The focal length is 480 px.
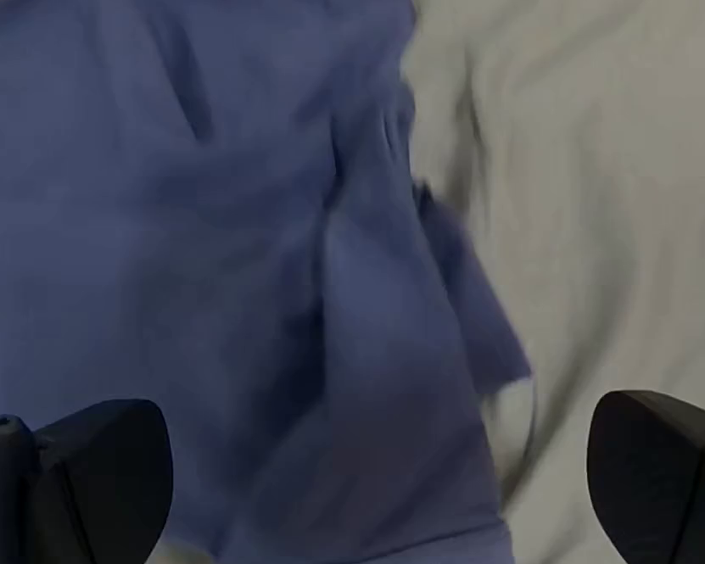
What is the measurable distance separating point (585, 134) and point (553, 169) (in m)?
0.031

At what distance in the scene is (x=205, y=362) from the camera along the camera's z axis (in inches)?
6.47

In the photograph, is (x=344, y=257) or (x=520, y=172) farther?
(x=520, y=172)

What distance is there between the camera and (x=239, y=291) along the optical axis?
0.175 m

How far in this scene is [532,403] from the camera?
0.498ft

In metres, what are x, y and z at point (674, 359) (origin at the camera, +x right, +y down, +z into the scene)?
(0.117, 0.034, 0.153)

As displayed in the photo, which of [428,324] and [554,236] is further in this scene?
[554,236]

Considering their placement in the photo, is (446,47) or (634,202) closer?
(634,202)

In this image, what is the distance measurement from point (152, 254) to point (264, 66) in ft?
0.343

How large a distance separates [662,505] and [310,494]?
0.096m

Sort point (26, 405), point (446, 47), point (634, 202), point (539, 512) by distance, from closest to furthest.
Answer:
point (539, 512) < point (26, 405) < point (634, 202) < point (446, 47)

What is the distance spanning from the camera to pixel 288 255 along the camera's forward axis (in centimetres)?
18.0

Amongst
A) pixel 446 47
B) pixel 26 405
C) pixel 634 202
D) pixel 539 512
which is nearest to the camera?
pixel 539 512

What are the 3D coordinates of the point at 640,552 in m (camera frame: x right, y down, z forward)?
(0.054, 0.057, 0.076)

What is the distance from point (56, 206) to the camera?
196 mm

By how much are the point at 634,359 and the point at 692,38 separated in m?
0.235

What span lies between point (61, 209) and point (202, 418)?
118 millimetres

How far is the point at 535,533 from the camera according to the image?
13.3 centimetres

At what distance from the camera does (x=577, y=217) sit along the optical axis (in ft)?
0.596

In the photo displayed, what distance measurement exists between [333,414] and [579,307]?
3.74 inches

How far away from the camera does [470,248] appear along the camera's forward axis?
174 millimetres

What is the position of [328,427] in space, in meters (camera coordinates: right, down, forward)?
(-0.008, 0.045, 0.146)

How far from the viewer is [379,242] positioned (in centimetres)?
17.1
